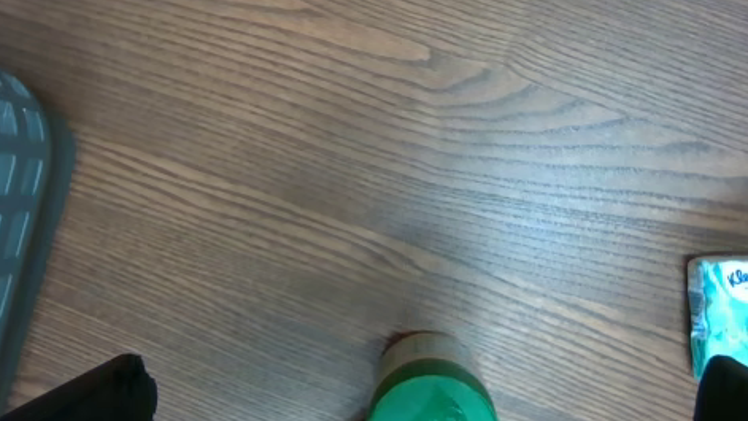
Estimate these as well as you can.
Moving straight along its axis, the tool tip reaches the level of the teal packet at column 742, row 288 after 0.18 metres.
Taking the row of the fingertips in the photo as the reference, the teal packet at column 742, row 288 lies above it.
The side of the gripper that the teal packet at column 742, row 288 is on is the right.
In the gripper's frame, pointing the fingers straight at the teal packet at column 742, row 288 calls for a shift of 0.20 metres to the right and 0.10 metres down.
